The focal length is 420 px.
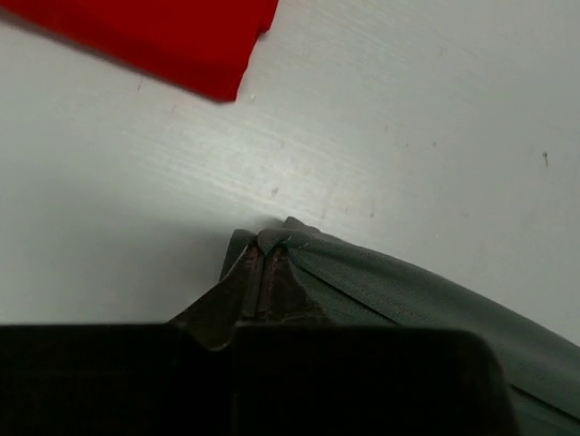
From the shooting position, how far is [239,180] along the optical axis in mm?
268

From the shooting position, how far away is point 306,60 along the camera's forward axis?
0.274m

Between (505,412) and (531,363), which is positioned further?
(531,363)

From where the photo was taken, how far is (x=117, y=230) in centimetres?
25.5

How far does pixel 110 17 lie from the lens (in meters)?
0.217

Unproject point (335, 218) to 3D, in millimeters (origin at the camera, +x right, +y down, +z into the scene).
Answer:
(30, 0, 280)

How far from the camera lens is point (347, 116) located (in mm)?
280

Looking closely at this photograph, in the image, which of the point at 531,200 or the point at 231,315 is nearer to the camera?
the point at 231,315

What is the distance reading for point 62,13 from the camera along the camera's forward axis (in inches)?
8.53

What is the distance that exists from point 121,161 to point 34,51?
0.268 feet

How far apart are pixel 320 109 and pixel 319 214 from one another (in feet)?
0.227

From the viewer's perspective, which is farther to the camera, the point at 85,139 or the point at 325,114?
the point at 325,114

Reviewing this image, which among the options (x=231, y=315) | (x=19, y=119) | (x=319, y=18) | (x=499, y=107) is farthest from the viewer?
(x=499, y=107)

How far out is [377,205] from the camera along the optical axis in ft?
0.936

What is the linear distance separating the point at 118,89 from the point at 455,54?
8.98 inches

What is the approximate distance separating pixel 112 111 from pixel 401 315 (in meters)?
0.224

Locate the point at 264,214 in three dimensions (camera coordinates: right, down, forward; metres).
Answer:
(-0.016, -0.002, 0.272)

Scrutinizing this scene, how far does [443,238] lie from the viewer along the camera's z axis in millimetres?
295

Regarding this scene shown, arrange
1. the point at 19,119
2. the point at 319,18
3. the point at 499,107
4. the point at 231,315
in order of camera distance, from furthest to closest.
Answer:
the point at 499,107, the point at 319,18, the point at 19,119, the point at 231,315

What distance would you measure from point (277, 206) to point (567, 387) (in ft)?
0.802

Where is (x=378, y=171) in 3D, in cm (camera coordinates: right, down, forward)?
(6.0, -3.1, 28.5)

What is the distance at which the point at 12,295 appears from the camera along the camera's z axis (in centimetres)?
24.5

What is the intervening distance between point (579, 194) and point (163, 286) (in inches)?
12.04
